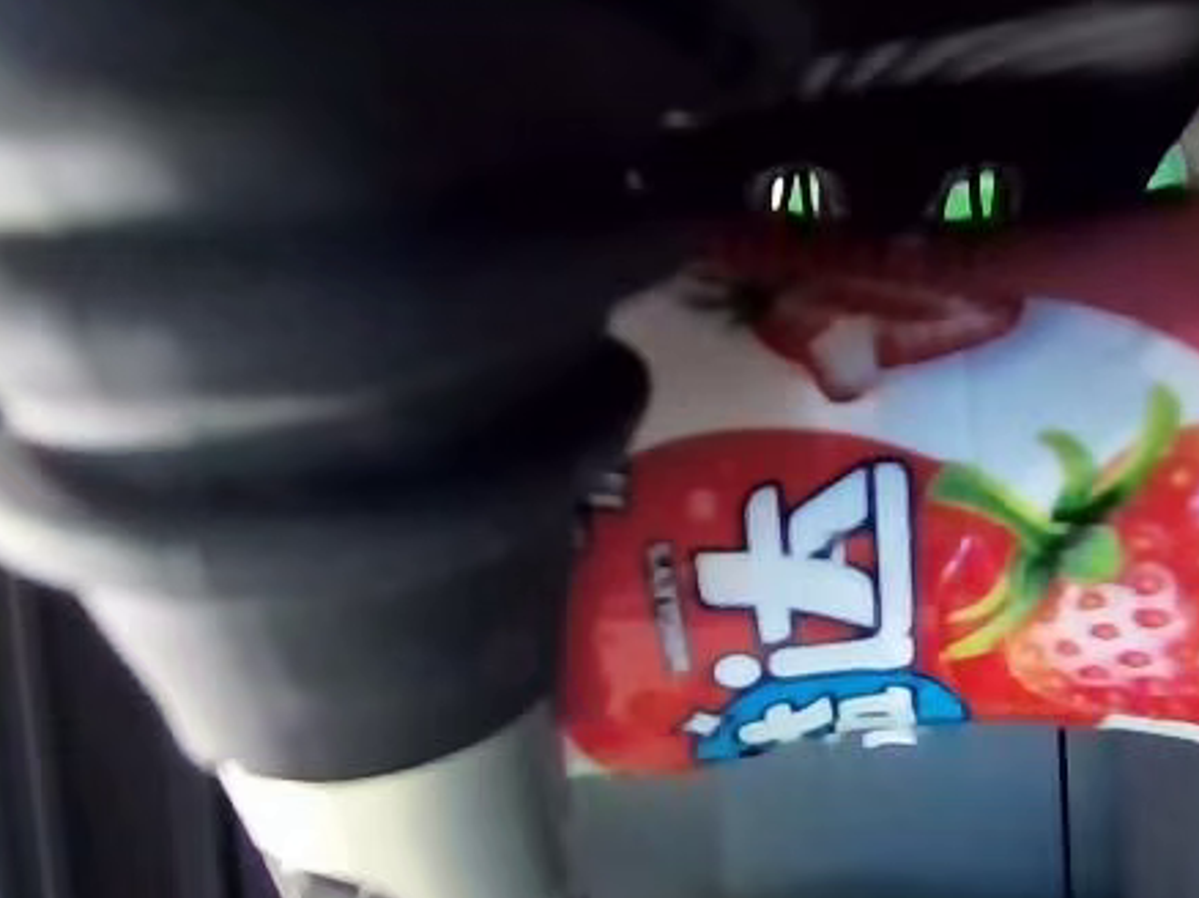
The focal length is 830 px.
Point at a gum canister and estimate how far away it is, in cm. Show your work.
Location: (1153, 540)
Edges: (1025, 232), (1039, 721)
Size in the image = sqrt((1039 - 1025)^2 + (721 - 232)^2) = 489 px
Physical size: about 4.7 cm
Depth = focal length * physical size / size in the image = 830 * 4.7 / 489 = 8.0 cm
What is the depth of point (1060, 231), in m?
0.078
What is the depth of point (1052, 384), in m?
0.075
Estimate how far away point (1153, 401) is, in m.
0.073
